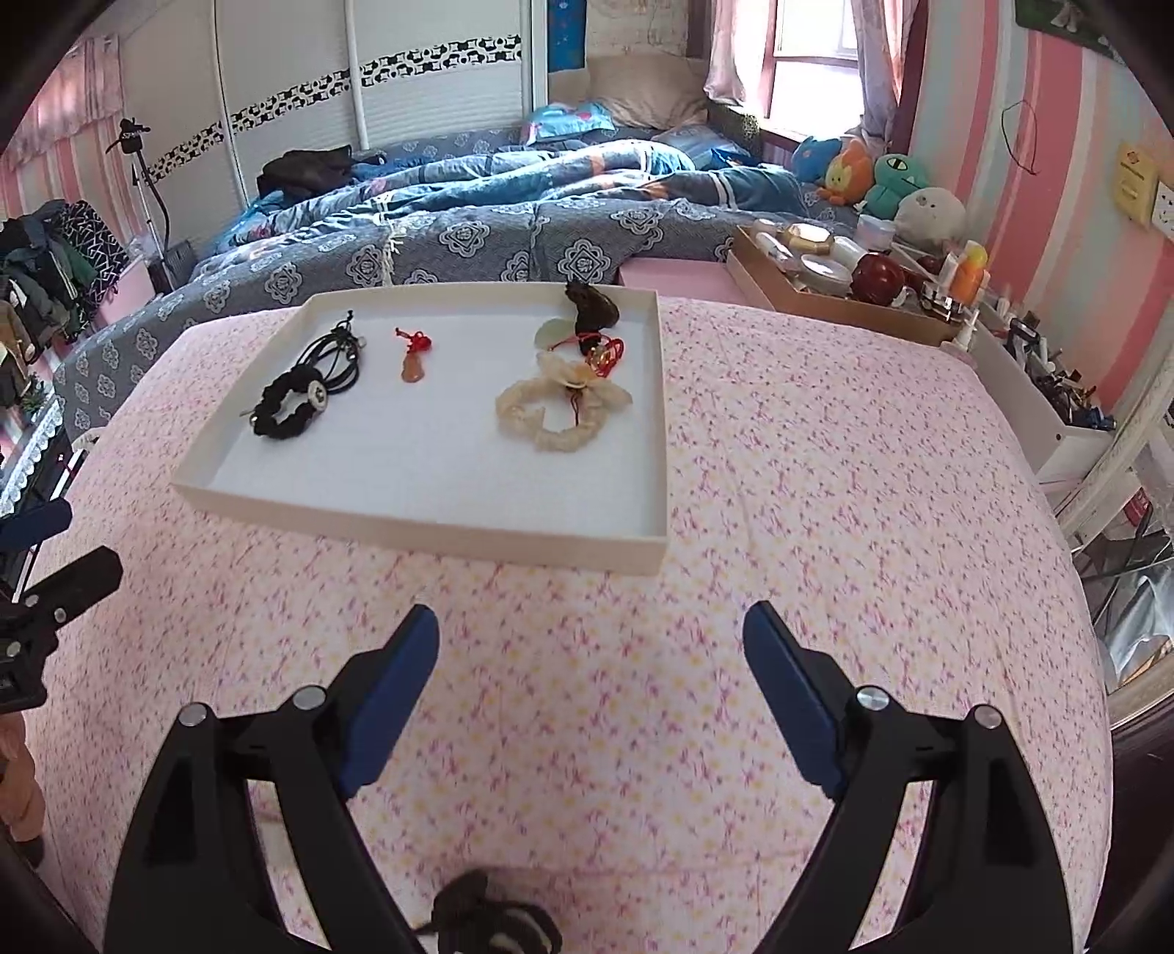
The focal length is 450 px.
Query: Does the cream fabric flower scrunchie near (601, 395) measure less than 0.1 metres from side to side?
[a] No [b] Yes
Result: [b]
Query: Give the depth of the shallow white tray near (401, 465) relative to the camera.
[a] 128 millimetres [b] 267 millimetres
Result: [b]
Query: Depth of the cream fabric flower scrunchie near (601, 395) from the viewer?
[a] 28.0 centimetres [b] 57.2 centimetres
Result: [a]
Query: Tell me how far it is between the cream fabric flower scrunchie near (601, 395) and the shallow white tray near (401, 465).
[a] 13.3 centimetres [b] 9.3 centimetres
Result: [a]
